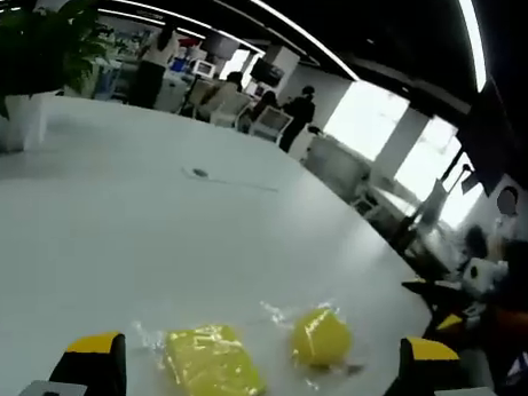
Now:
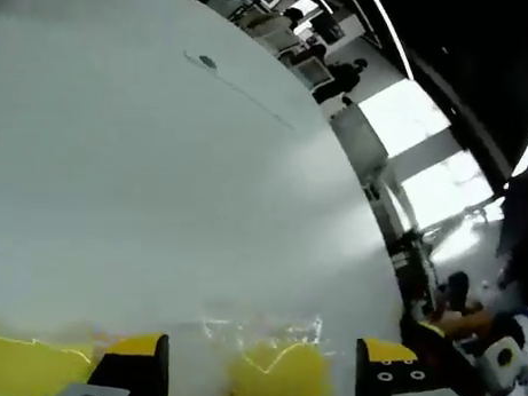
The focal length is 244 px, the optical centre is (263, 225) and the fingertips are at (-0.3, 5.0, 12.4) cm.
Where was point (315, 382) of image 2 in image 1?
[344, 330]
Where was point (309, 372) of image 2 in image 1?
[337, 325]
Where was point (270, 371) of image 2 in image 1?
[311, 329]
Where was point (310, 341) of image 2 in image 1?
[334, 310]
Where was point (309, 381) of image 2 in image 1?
[339, 330]
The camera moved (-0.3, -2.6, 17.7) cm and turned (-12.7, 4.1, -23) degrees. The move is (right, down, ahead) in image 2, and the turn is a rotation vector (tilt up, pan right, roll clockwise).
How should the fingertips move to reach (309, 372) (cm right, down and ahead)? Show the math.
Match in image 1: (337, 325)
Lens distortion: too large to triangulate
Estimated depth ≈ 14.8 cm
Right of the camera ≈ 3.3 cm
Down from the camera ≈ 10.5 cm
Offset = (right, down, depth) - fingertips = (3.3, 10.5, 14.8) - (-0.3, 5.0, 12.4) = (3.6, 5.5, 2.4) cm
Between the fingers? no
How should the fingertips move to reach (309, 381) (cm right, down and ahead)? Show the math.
Match in image 1: (339, 330)
Lens distortion: too large to triangulate
Estimated depth ≈ 14.4 cm
Right of the camera ≈ 3.3 cm
Down from the camera ≈ 11.1 cm
Offset = (right, down, depth) - fingertips = (3.3, 11.1, 14.4) - (-0.3, 5.0, 12.4) = (3.6, 6.1, 2.0) cm
Between the fingers? no
